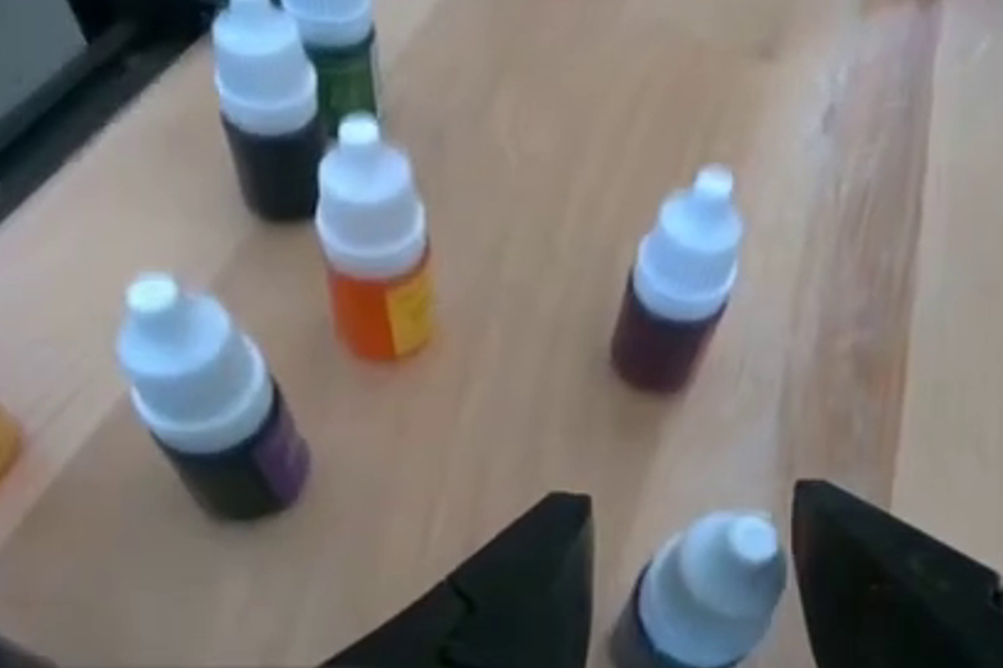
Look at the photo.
The nearer to the camera, of the white cap at <715, 580> and the small white-capped bottle at <370, 200>, is the white cap.
The span of the small white-capped bottle at <370, 200> from edge to edge is 0.017 m.
The breadth of the white cap at <715, 580> is about 0.016 m.
